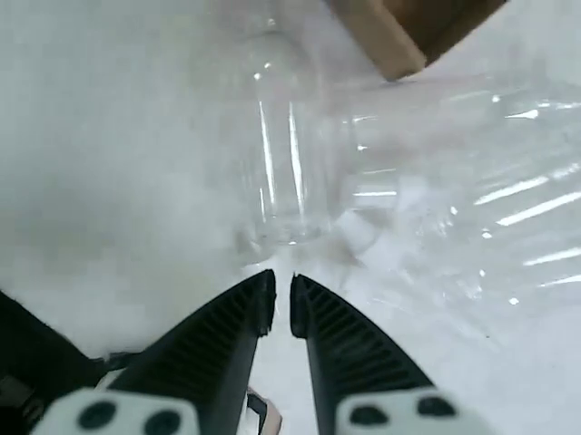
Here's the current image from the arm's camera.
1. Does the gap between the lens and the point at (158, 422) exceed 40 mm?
Yes.
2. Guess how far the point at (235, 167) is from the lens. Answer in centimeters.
21.7 cm.
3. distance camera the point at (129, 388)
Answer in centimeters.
8.3 cm.
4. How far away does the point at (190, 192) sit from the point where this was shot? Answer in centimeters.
21.9 cm.
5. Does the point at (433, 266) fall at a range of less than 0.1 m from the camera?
No.
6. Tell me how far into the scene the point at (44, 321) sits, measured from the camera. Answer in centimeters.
23.4 cm.
